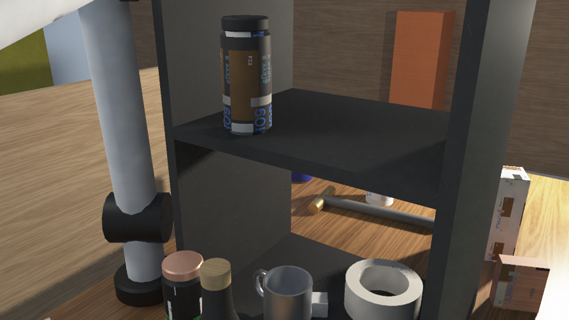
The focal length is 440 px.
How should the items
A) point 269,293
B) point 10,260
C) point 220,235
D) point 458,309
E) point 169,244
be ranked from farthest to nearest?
point 10,260, point 169,244, point 220,235, point 269,293, point 458,309

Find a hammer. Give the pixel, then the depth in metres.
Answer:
(368, 209), 0.989 metres

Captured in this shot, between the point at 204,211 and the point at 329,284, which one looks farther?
the point at 329,284

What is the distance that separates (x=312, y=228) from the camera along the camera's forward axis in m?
0.948

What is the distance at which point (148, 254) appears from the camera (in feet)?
2.321

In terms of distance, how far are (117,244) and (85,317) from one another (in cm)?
51.3

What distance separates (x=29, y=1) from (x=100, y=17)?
215mm

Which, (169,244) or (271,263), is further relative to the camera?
(169,244)

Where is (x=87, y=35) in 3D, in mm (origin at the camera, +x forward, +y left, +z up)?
(558, 247, 156)

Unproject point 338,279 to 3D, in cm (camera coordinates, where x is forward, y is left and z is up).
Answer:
(76.1, -9.3, -20.4)

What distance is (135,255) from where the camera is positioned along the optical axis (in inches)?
27.69

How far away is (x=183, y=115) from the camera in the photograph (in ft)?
1.928

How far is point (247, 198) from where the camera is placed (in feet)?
2.469

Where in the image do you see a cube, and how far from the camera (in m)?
[319, 305], 0.665 m

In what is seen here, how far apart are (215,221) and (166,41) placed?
28.6cm

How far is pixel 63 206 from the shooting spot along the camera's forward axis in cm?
103.2

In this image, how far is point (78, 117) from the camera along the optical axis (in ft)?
3.338

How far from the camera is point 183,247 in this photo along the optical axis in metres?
0.645

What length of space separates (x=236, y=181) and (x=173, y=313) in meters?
0.221

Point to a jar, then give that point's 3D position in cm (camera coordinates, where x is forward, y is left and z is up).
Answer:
(182,286), at (58.0, 13.3, -16.5)
